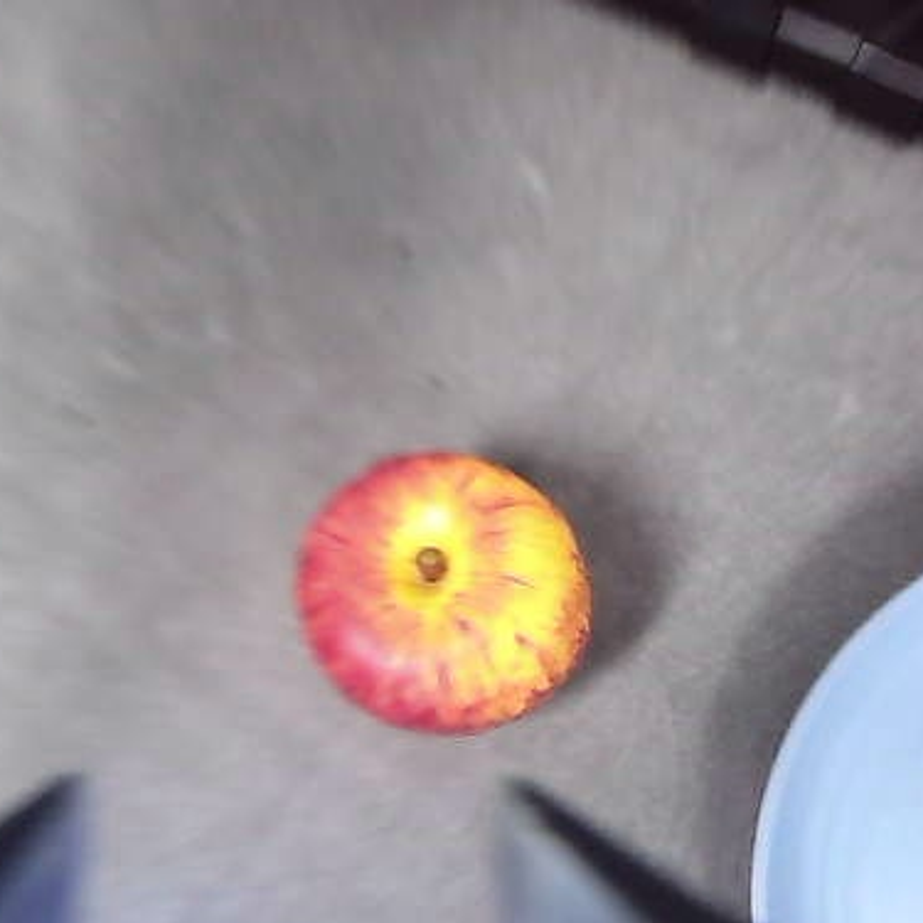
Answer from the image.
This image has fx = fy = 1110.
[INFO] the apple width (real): 2.8 in
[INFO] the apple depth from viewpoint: 10.3 in
